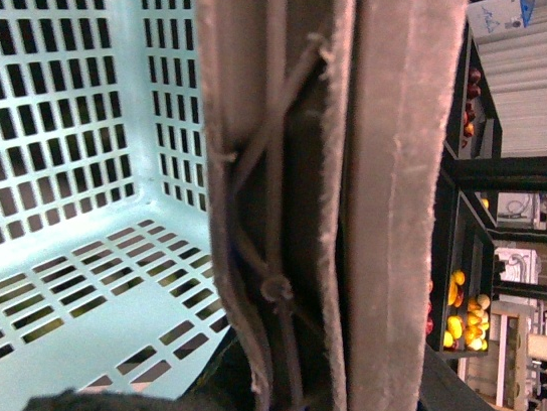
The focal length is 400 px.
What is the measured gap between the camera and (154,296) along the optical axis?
28.5 cm

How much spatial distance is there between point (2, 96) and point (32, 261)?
0.404 ft

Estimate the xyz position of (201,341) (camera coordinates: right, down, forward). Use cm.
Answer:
(-4.5, 8.5, 24.9)

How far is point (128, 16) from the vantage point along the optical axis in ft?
1.006

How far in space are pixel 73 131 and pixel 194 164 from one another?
9.4cm

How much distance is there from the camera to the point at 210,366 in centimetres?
7.8

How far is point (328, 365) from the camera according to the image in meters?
0.076

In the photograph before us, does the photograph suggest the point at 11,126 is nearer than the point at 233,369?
No

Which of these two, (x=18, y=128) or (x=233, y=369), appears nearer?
(x=233, y=369)

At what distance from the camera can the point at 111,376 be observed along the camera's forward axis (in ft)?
0.756

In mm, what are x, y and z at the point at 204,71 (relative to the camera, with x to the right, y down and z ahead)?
(-12, -24, 71)

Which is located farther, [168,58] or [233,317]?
[168,58]

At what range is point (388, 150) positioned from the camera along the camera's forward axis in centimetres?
7.2

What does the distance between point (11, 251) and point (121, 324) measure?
113mm

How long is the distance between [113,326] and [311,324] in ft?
0.730

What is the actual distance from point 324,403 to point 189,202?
0.813ft

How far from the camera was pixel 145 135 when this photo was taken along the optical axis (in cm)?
35.0

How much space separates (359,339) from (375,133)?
0.038 metres

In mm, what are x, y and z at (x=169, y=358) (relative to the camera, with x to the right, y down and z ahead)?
(-62, 91, 239)

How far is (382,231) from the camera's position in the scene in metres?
0.075

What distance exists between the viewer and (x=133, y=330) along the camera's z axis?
258mm
